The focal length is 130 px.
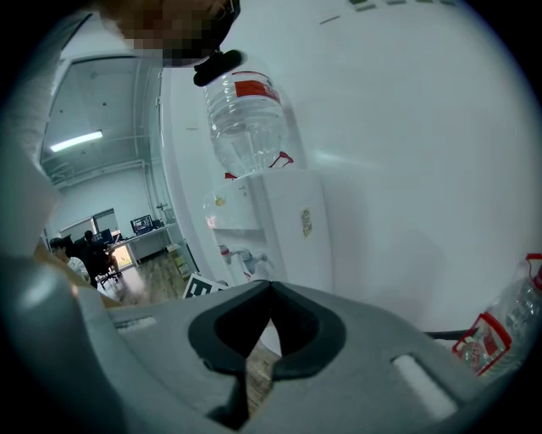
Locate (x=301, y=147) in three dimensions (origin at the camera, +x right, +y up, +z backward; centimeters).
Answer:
(10.4, 24.9, -41.8)

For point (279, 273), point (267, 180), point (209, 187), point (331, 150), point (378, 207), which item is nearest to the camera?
point (267, 180)

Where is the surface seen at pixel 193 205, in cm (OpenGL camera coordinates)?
(-53.1, 8.0, -78.1)

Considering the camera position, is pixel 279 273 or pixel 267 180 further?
pixel 279 273

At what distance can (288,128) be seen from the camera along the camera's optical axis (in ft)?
1.378

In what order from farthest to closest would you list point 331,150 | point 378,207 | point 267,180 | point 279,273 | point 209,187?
1. point 209,187
2. point 331,150
3. point 378,207
4. point 279,273
5. point 267,180

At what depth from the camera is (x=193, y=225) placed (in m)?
0.783

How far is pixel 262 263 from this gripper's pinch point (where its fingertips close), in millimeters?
238

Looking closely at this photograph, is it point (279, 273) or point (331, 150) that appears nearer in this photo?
point (279, 273)

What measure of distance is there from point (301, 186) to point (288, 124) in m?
0.300

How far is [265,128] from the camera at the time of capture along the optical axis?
0.943 feet

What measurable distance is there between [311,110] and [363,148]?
0.717ft

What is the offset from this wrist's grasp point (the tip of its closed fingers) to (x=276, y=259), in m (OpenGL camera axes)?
(0.016, -0.033, -0.142)

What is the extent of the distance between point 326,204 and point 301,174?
6.84 inches

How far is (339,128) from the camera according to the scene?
32.3 cm

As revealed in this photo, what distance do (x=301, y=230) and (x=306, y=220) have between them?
0.033m

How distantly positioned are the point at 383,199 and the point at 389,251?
0.561 ft

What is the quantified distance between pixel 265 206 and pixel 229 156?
0.226m

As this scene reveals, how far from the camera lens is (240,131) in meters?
0.283

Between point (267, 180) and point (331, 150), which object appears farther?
point (331, 150)

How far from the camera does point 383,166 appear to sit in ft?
0.925

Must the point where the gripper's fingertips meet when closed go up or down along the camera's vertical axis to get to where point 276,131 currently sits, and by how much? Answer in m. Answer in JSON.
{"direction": "up", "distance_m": 0.283}

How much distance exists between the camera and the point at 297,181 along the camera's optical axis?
0.937ft

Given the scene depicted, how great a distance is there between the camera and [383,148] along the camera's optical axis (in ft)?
0.876

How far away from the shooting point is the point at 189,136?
0.738 m

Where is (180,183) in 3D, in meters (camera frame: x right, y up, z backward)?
(-0.604, 0.224, -0.726)

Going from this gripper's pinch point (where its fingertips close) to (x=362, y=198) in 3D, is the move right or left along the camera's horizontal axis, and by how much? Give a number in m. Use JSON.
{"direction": "right", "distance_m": 0.286}
